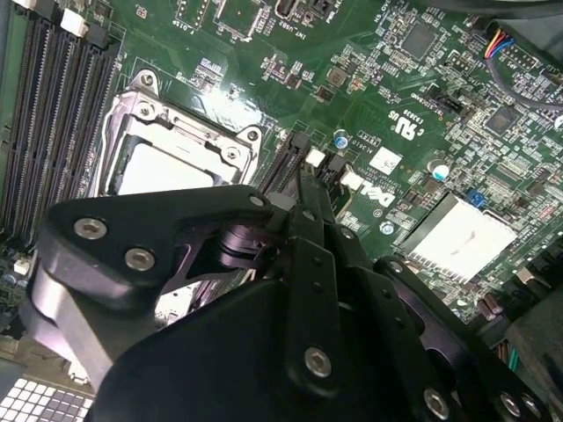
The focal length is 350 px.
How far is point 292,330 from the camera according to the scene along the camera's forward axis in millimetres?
69

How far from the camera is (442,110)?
0.166 metres

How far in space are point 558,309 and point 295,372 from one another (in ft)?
0.638

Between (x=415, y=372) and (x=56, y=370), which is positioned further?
(x=56, y=370)

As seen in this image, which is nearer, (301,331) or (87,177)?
(301,331)

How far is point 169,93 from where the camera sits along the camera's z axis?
16.7 cm

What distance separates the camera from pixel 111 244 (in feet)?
0.238

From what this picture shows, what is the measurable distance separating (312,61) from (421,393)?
5.43 inches

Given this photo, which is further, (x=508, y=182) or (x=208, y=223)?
(x=508, y=182)

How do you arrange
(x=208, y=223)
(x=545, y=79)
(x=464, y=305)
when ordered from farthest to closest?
1. (x=464, y=305)
2. (x=545, y=79)
3. (x=208, y=223)

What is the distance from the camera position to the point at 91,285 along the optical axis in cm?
6.8

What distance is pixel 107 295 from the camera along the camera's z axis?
68mm

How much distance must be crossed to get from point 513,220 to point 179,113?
190mm

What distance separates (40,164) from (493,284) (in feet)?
0.918

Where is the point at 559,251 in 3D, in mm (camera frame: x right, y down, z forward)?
(162, 25, 199)

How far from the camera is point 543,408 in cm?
8.5

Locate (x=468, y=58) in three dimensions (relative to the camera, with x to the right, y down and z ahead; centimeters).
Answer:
(8.5, -6.7, 15.5)

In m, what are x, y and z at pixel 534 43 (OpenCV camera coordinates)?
(0.111, -0.072, 0.151)

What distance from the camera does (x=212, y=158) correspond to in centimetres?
17.7

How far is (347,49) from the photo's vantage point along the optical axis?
0.155 meters

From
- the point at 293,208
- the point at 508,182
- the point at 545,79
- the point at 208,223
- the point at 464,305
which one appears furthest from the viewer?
the point at 464,305

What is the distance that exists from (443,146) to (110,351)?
171mm

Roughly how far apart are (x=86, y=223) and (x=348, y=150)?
0.441 feet
